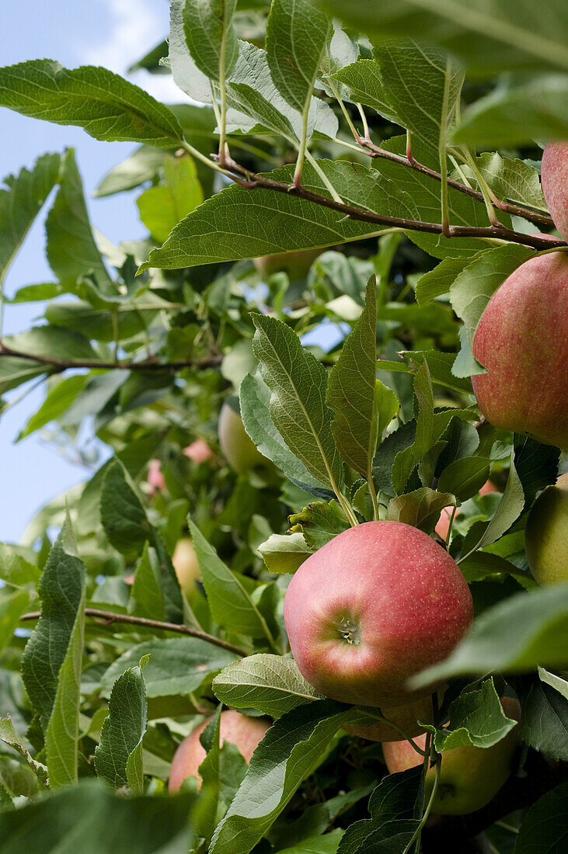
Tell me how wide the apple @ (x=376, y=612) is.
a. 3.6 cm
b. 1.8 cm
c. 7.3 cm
c
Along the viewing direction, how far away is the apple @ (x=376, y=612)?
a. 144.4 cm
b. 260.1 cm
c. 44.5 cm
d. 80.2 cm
c
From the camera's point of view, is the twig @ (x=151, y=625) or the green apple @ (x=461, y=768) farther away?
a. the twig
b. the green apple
a
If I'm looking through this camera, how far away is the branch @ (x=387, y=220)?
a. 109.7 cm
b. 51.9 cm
b
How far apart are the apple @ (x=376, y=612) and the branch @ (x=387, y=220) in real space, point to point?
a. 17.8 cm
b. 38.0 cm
a
